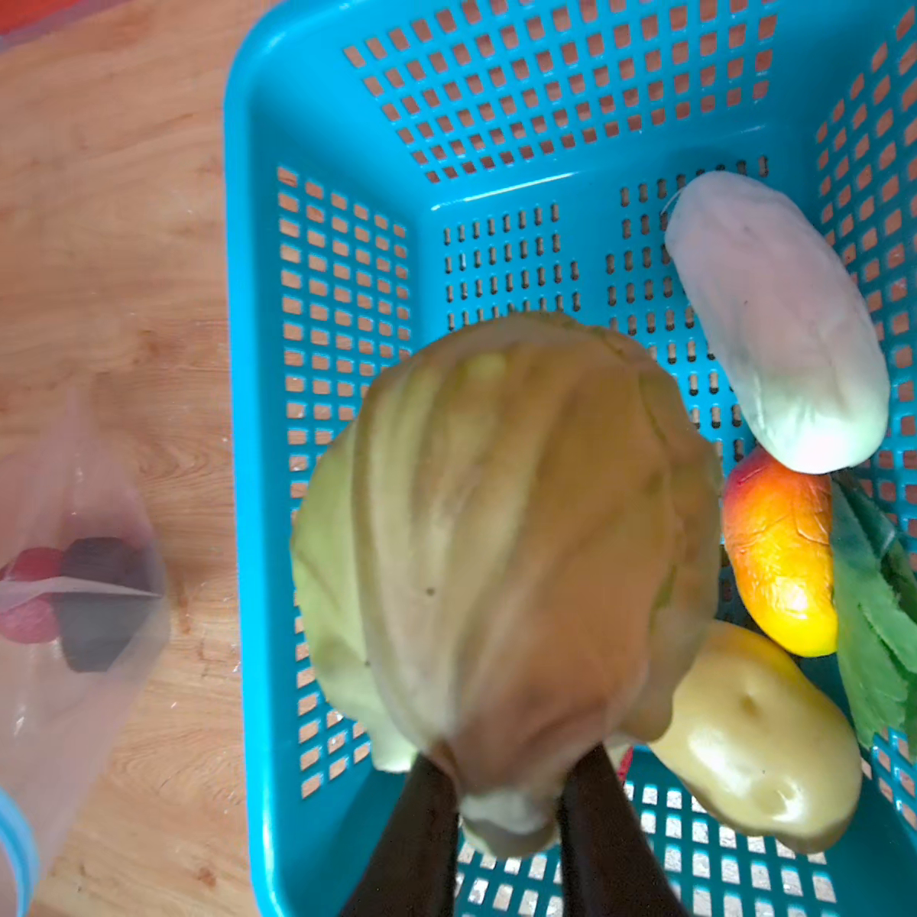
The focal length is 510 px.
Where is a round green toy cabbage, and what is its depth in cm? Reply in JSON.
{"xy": [510, 515], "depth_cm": 7.6}
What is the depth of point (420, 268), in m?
0.293
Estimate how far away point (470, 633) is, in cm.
7.4
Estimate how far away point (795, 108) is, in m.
0.223
